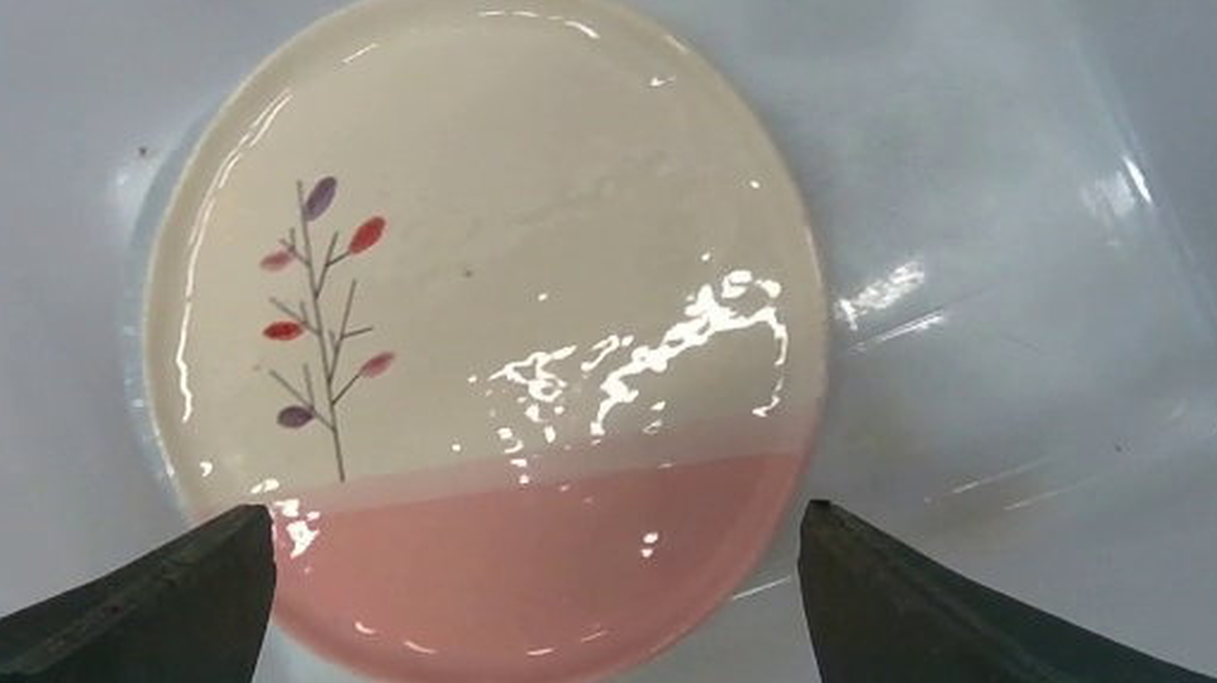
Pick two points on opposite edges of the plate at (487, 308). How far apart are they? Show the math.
Physical span: about 21.0 cm
Edge pixels: (264, 65), (713, 605)
Span in pixels = sqrt((713 - 264)^2 + (605 - 65)^2) = 702 px
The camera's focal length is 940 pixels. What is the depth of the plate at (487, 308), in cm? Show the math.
Depth = focal length * physical span / span in pixels = 940 * 21.0 / 702 = 28.1 cm
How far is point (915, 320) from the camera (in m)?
0.281
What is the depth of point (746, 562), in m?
0.248
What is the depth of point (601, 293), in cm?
26.1
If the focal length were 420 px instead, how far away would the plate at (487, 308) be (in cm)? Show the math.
Depth = focal length * physical span / span in pixels = 420 * 21.0 / 702 = 12.6 cm
